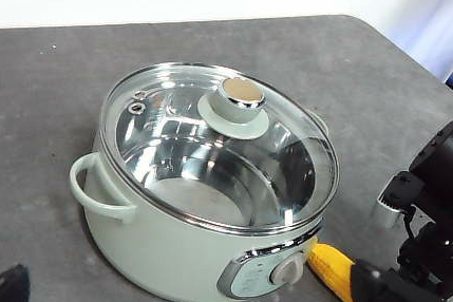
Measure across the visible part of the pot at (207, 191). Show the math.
Physical size ~ 21.8 cm
Edges: (94, 142), (316, 231)
Size in pixels = sqrt((316 - 94)**2 + (231 - 142)**2) = 239 px
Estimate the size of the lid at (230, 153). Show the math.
Physical size ~ 23.5 cm
Edges: (106, 102), (332, 196)
Size in pixels = sqrt((332 - 106)**2 + (196 - 102)**2) = 245 px
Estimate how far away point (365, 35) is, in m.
1.052
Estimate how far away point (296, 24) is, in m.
1.008
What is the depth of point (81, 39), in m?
0.775
